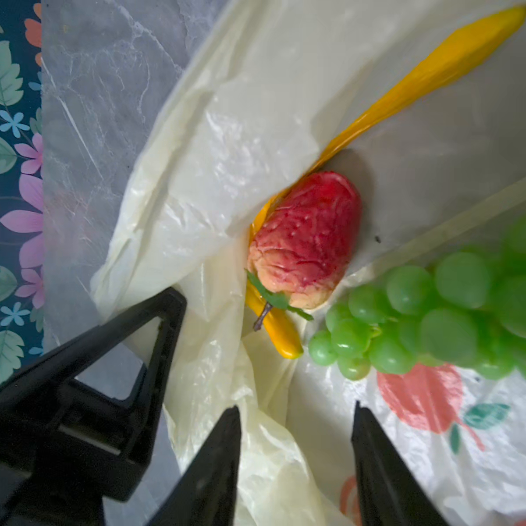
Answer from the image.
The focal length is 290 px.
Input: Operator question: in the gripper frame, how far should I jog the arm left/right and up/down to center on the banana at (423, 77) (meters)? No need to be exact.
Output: Shift 0.06 m right and 0.10 m up.
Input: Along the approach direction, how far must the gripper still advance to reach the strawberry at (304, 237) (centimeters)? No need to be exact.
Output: 6 cm along the approach axis.
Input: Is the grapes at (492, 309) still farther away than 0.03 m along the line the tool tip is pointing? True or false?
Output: false
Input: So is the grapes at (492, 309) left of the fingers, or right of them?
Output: Right, that's it.
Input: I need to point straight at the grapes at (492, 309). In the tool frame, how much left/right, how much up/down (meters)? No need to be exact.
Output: Shift 0.07 m right and 0.03 m up.
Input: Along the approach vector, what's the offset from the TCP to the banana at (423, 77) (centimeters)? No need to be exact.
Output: About 8 cm along the axis.
